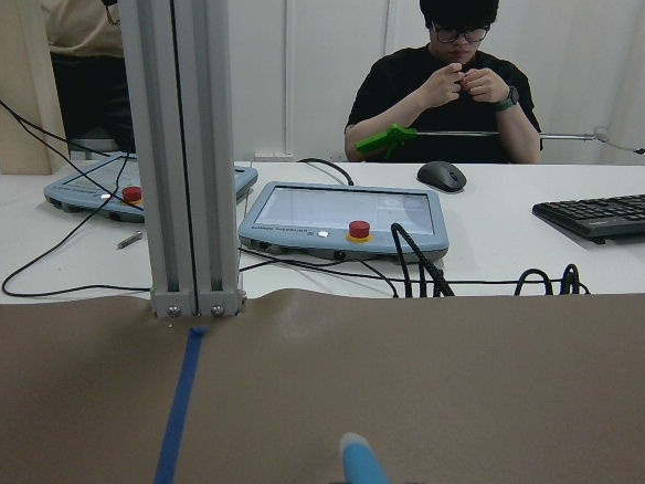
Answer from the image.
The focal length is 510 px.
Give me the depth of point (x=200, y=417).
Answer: 31.7 cm
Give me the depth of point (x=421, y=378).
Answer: 35.5 cm
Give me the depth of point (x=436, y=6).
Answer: 133.7 cm
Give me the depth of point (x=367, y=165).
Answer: 111.6 cm
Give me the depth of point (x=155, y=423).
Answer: 31.2 cm
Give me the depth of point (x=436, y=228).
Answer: 74.6 cm
